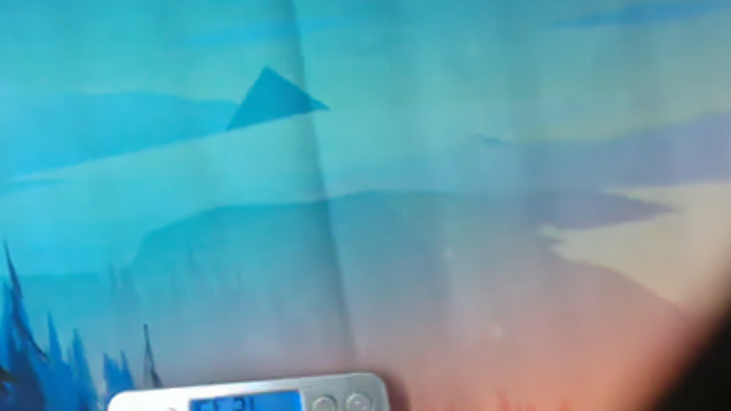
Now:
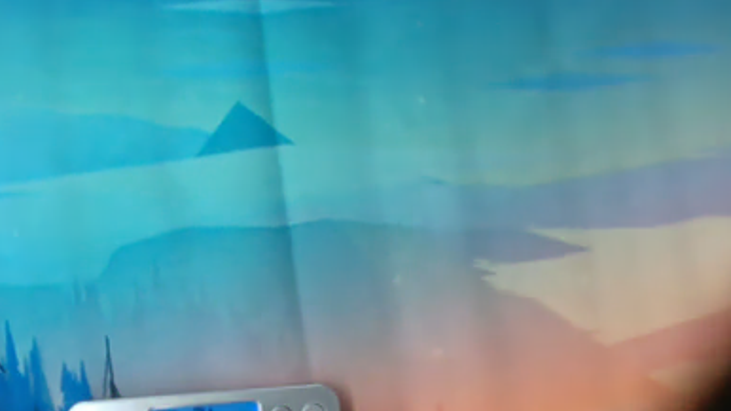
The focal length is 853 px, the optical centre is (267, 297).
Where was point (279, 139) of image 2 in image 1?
[312, 105]
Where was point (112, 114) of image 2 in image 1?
[137, 91]
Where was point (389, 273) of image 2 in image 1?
[439, 247]
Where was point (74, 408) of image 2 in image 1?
[116, 398]
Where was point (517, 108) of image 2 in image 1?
[586, 49]
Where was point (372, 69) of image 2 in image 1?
[413, 17]
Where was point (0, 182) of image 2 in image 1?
[32, 171]
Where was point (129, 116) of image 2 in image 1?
[154, 92]
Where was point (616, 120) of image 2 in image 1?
[708, 54]
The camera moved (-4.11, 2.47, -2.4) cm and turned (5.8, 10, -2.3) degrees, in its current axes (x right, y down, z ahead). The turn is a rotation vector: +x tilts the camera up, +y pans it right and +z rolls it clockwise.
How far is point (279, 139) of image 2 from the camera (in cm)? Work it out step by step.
Match in image 1: (312, 105)
Lens distortion: small
With the camera's turn undone = (312, 105) rotated by (-5.8, -10, 2.3) degrees = (169, 192)
Disparity in x = 169 - 279 = -110 px
Pixels from centre = 169 - 267 = -98 px
Depth = (focal length × move right - pixels from centre × move ahead) / disparity = (853 × (-4.11) - (-98) × (-2.4)) / (-110) = (-3505.83 - 235.2) / (-110) = -3741.03 / (-110) = 34.0 cm
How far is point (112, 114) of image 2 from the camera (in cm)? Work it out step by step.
Match in image 1: (137, 91)
Lens distortion: small
With the camera's turn undone = (137, 91) rotated by (-5.8, -10, 2.3) degrees = (-10, 166)
Disparity in x = -10 - 112 = -122 px
Pixels from centre = -10 - 267 = -277 px
Depth = (focal length × move right - pixels from centre × move ahead) / disparity = (853 × (-4.11) - (-277) × (-2.4)) / (-122) = (-3505.83 - 664.8) / (-122) = -4170.63 / (-122) = 34.2 cm
